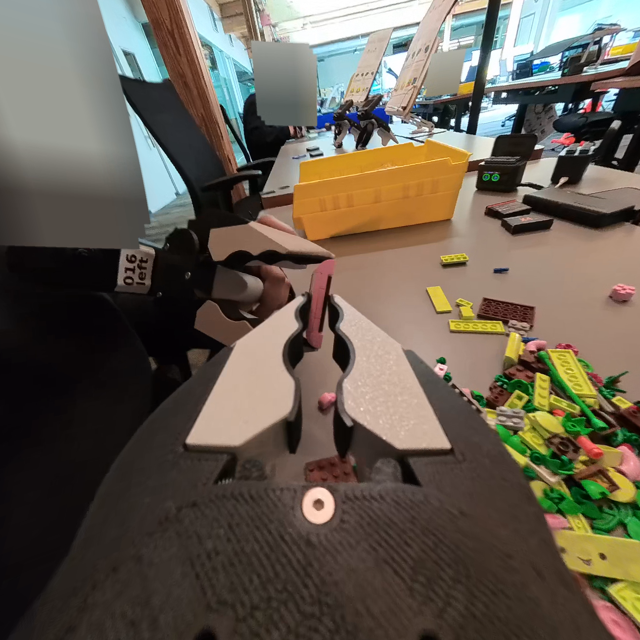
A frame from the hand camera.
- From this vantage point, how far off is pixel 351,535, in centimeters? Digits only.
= 4.6
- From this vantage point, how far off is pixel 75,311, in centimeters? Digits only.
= 22.1
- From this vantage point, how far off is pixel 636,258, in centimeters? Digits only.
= 31.7
